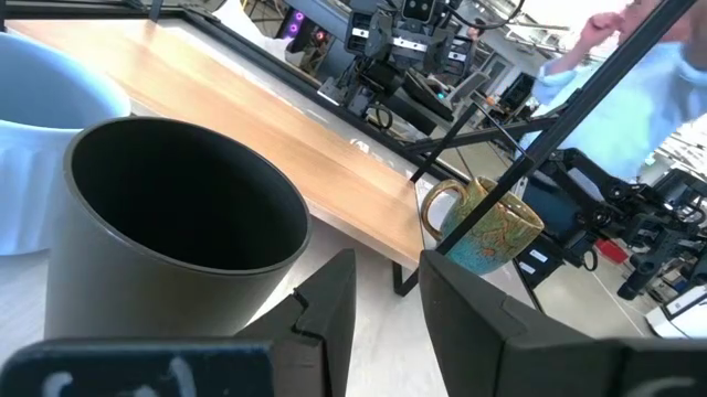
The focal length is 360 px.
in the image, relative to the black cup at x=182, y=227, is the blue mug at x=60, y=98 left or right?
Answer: left
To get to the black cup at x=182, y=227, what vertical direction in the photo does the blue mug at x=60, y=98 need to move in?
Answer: down
